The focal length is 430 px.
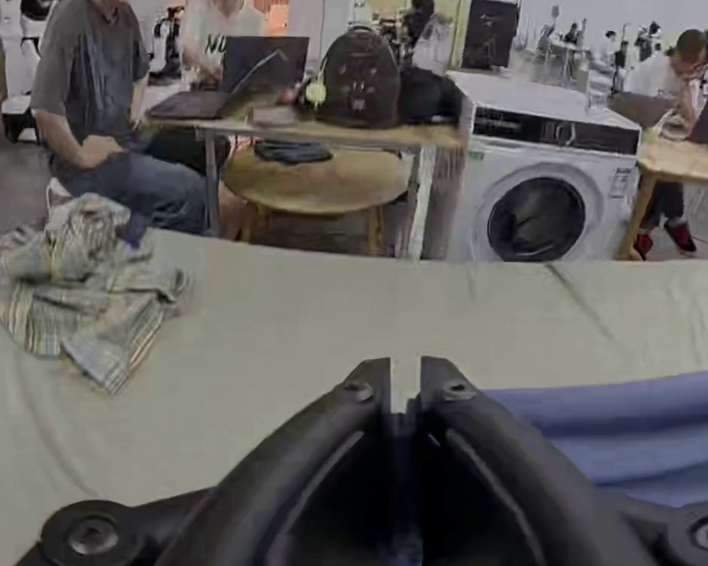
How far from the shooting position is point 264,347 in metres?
0.691

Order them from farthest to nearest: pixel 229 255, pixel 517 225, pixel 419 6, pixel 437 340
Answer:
pixel 419 6
pixel 517 225
pixel 229 255
pixel 437 340

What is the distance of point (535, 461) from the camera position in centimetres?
7.2

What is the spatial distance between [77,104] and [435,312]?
1.176 metres

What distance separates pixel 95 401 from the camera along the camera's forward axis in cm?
54.8

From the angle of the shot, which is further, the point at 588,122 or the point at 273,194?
the point at 273,194

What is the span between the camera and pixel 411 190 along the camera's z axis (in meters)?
1.504

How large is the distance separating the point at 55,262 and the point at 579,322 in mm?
961

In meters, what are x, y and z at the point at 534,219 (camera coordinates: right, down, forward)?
(0.595, -0.194, 1.318)

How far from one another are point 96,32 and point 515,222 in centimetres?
147.3

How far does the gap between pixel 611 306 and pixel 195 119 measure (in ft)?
3.856

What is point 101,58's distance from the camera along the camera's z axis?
105.0 cm

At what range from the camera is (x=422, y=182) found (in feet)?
4.908

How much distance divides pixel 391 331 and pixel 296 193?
86.9 centimetres

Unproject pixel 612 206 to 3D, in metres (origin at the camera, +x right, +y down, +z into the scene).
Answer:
(0.856, -0.218, 1.230)

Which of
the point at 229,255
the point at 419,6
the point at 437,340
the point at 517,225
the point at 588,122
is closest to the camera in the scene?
the point at 437,340

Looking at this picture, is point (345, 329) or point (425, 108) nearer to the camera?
point (345, 329)

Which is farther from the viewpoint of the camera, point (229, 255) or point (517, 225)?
point (517, 225)

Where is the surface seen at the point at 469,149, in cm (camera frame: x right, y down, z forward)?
(33.0, -37.6, 114.5)

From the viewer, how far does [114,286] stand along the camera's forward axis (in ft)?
2.199

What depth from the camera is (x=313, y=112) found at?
1178 millimetres

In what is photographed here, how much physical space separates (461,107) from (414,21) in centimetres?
482.9

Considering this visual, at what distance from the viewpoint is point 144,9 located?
4020mm
